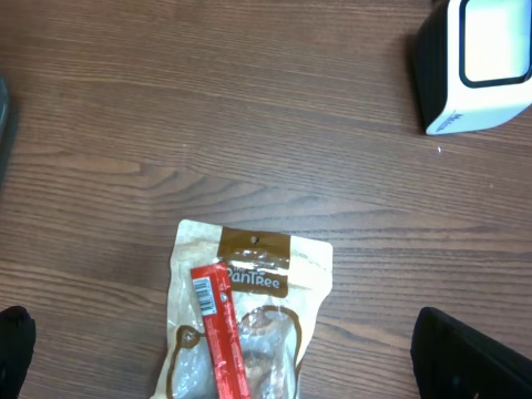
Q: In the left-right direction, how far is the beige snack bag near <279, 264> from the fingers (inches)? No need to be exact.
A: Right: 2 inches.
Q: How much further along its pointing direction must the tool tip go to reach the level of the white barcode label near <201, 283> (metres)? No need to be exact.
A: 0.19 metres.
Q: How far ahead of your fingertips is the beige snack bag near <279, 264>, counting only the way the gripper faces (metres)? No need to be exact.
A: 0.21 metres.
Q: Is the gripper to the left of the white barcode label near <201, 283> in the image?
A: No.
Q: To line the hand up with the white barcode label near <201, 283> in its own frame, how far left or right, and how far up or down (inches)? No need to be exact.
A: Left: 1 inch, down: 5 inches.
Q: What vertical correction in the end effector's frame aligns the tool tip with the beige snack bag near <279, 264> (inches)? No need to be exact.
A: Shift 5 inches down.
